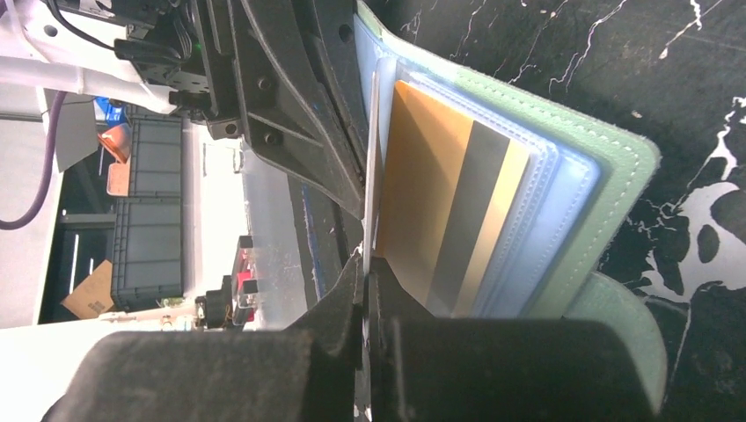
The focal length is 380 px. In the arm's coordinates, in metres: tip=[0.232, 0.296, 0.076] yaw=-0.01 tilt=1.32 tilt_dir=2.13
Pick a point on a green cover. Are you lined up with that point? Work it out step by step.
Green cover: pixel (625, 154)
Where the gripper would land if it went straight down: (406, 262)
Offset right in the image ≈ 0.086 m
Offset up in the image ≈ 0.028 m
Image right, in the arm's axes = (cos(yaw), sin(yaw)) = (cos(-0.01), sin(-0.01)) = (1.000, -0.010)
Image up, in the arm's axes = (-sin(yaw), cos(yaw)) = (0.010, 1.000)
Move = offset right · image right + offset up · image up = 0.086 · (1.000, -0.010) + 0.028 · (0.010, 1.000) = (0.086, 0.027) m
Goal = tip + move = (0.232, 0.296) + (0.086, 0.027) = (0.318, 0.323) m
Distance to move = √(0.086² + 0.027²) = 0.090 m
Lined up (within 0.02 m)? 0.090 ≥ 0.02, so no
